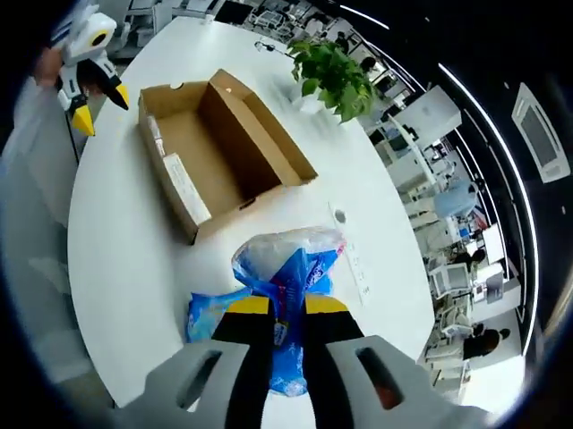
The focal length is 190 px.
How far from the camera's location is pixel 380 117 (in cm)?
393.3

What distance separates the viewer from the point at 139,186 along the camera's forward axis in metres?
0.240

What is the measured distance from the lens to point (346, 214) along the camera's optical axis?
0.510 metres

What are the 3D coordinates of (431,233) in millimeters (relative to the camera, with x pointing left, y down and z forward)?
(-2079, 318, 2142)

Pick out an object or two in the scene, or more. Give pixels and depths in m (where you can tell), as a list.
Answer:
- blue-and-clear soft bag (291, 259)
- box (215, 147): 0.354 m

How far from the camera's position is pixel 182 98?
29.7cm

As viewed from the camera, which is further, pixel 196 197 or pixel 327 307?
pixel 196 197

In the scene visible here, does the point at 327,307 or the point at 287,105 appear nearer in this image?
the point at 327,307

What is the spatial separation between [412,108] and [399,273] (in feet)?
17.329

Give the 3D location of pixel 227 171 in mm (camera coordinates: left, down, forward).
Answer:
(116, -79, 350)

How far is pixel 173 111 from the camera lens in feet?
1.020

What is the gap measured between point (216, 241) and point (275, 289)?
0.715ft

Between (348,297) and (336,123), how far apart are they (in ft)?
2.364

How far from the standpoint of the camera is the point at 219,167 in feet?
1.122

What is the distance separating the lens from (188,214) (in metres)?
0.197

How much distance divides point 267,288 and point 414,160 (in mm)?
3152

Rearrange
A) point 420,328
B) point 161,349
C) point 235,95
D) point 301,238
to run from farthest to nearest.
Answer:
point 420,328, point 235,95, point 161,349, point 301,238

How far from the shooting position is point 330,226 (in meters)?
0.453
